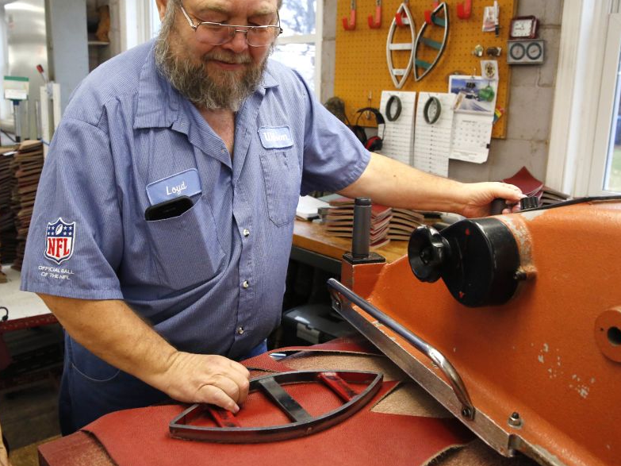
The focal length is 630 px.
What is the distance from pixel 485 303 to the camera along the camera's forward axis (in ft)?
2.87

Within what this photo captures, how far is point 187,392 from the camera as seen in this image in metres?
1.02

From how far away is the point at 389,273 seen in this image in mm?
1232

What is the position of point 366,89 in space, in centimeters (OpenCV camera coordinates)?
(28, -72, 316)

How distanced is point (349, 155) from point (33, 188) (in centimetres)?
257

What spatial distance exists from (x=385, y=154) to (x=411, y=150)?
0.14 meters

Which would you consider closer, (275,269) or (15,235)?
(275,269)

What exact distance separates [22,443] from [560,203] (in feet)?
8.52

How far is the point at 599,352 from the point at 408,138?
2312mm

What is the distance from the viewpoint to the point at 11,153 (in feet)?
11.8

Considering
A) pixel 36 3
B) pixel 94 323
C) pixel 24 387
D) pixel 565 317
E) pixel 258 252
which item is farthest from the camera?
pixel 36 3

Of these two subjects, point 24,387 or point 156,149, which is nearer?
point 156,149

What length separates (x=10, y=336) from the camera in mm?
3116

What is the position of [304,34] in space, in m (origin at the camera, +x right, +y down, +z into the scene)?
(-0.03, -1.21, 3.81)

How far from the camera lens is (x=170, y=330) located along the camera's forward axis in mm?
1294

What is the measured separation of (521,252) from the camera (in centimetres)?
88

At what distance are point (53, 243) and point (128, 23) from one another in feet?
15.4

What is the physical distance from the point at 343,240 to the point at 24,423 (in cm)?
174

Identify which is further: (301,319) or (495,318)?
(301,319)

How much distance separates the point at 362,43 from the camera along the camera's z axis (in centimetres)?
315

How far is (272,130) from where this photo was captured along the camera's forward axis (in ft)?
4.86

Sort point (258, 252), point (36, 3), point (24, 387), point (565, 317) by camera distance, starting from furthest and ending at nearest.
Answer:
point (36, 3), point (24, 387), point (258, 252), point (565, 317)

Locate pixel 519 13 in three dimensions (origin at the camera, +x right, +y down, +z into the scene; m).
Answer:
(0.83, -0.87, 2.51)
